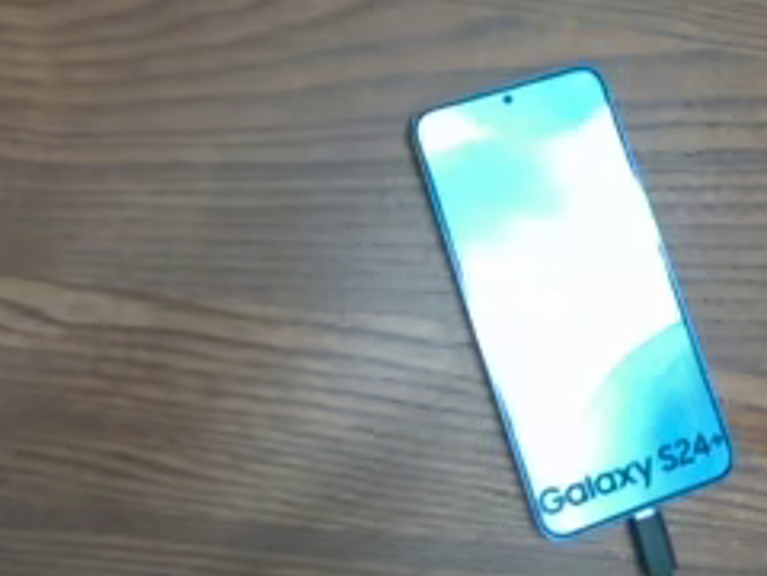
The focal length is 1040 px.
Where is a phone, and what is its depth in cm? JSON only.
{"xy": [564, 276], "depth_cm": 37.3}
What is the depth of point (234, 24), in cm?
37.9
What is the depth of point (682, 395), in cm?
37.1
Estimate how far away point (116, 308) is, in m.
0.354
